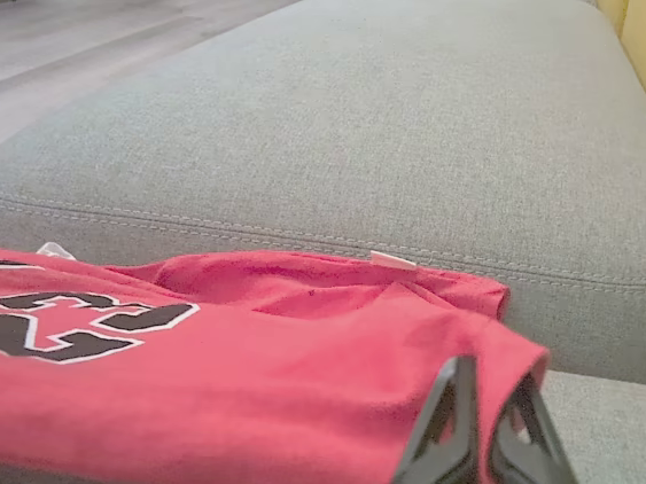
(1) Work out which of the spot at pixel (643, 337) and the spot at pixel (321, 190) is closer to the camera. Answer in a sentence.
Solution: Between the spot at pixel (643, 337) and the spot at pixel (321, 190), the one that comes first in depth is the spot at pixel (643, 337).
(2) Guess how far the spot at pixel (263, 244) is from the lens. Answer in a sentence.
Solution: The camera depth at the spot at pixel (263, 244) is 37.5 centimeters.
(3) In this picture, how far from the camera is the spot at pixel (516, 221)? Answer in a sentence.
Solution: Judging by eye, the spot at pixel (516, 221) is 34.9 centimeters from the camera.
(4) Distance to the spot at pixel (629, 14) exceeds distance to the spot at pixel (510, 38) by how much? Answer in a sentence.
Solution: From the camera, the spot at pixel (629, 14) is more distant than the spot at pixel (510, 38) by 34.0 centimeters.
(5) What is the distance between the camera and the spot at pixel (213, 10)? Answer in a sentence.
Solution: The spot at pixel (213, 10) appears at a camera distance of 278.8 centimeters.
